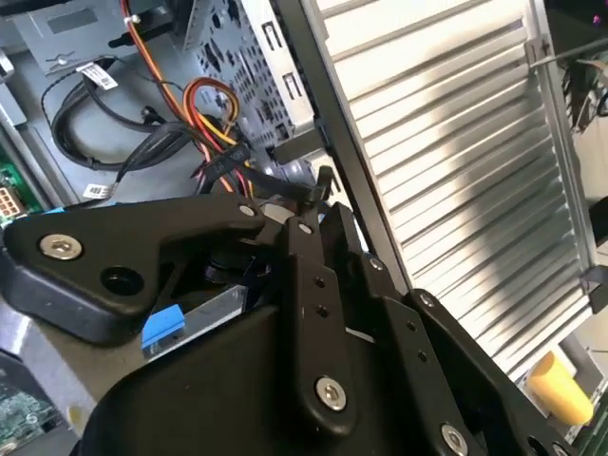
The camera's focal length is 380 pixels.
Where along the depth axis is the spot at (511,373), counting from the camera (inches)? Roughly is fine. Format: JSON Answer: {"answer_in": 19}
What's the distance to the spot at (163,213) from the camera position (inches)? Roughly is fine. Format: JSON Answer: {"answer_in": 4}
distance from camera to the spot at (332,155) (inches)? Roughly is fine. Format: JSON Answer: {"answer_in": 7}
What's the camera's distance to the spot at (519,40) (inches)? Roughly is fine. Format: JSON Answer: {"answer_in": 17}
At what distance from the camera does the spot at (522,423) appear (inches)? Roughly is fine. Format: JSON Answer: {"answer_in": 3}
